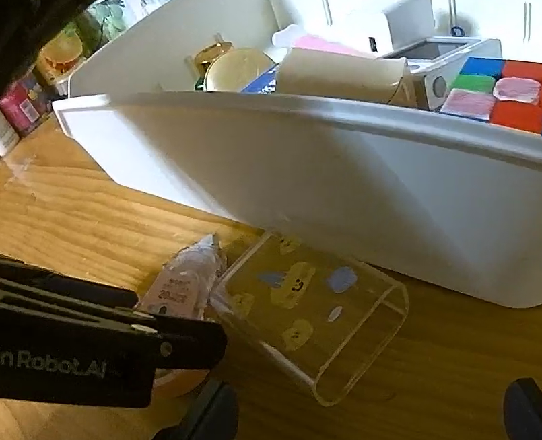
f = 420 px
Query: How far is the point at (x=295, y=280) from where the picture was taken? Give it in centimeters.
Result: 14.4
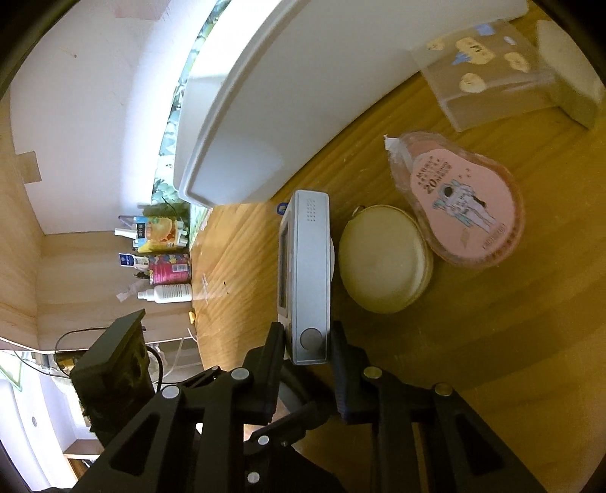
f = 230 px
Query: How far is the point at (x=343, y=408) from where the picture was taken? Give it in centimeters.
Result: 6.5
